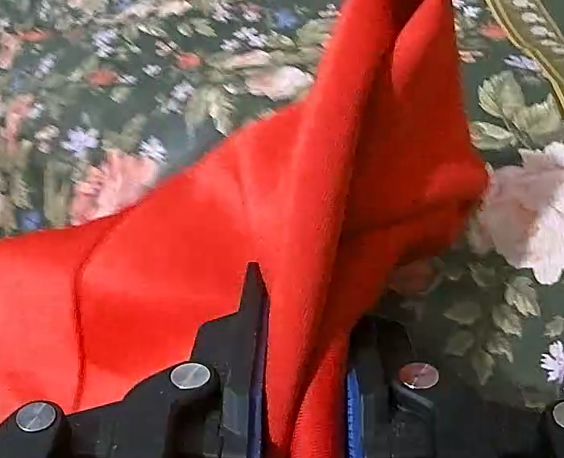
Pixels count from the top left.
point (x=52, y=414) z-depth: 0.07 m
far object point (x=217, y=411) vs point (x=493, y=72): Point (x=493, y=72)
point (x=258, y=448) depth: 0.07 m
